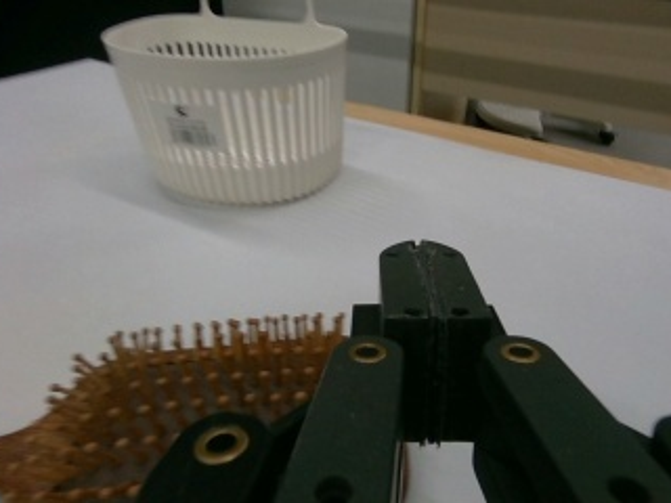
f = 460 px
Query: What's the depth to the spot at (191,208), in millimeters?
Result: About 326 millimeters from the camera.
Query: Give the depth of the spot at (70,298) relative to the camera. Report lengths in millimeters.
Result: Its depth is about 254 millimeters.
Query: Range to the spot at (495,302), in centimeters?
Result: About 23.7 centimeters.
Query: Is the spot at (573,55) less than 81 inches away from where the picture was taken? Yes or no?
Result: Yes
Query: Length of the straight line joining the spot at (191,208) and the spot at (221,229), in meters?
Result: ~0.037 meters
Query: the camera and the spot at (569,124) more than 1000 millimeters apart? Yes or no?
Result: Yes
